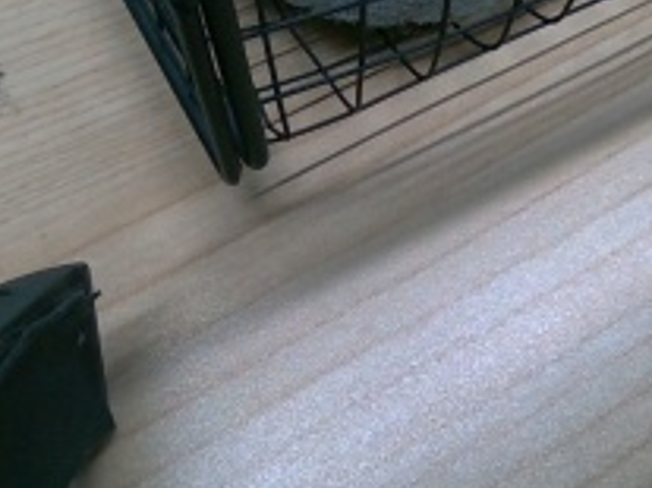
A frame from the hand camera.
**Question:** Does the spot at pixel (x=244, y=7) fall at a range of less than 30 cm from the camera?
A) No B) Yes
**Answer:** B) Yes

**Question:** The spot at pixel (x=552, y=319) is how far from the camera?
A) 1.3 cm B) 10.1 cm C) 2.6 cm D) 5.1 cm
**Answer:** B) 10.1 cm

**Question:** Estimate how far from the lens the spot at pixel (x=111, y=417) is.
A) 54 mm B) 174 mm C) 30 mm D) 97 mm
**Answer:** D) 97 mm

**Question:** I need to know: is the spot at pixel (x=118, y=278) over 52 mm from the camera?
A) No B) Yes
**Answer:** B) Yes

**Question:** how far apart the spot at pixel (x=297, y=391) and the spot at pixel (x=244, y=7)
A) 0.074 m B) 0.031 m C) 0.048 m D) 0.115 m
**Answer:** A) 0.074 m

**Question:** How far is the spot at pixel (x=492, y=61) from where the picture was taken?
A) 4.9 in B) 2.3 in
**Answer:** A) 4.9 in

